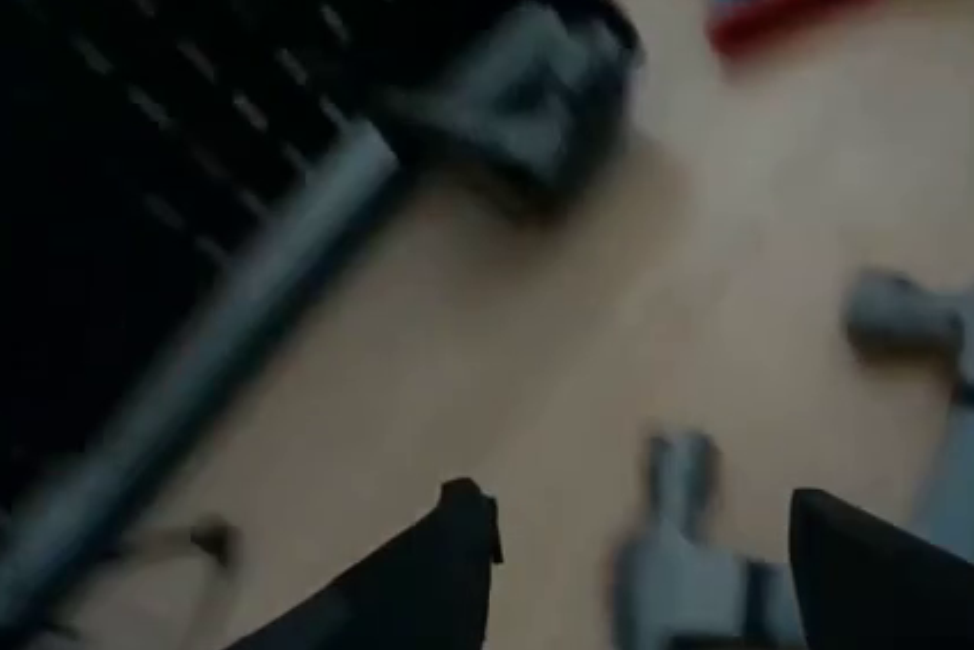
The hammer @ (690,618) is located 12 cm from the end effector's fingertips.
